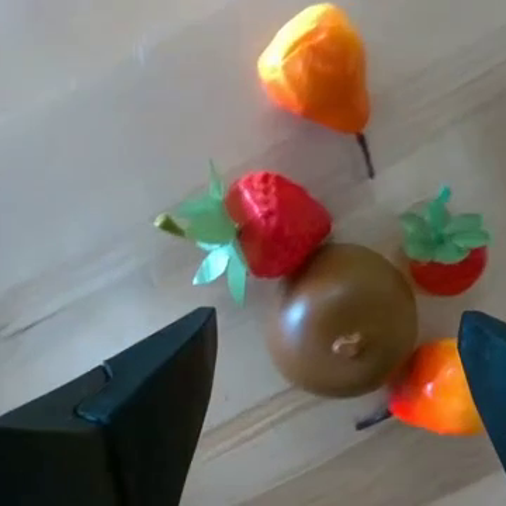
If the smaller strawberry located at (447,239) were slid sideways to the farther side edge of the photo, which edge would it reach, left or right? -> left
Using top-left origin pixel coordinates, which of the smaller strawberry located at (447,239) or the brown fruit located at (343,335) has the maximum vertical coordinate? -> the brown fruit
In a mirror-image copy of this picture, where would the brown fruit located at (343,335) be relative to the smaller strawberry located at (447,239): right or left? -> right
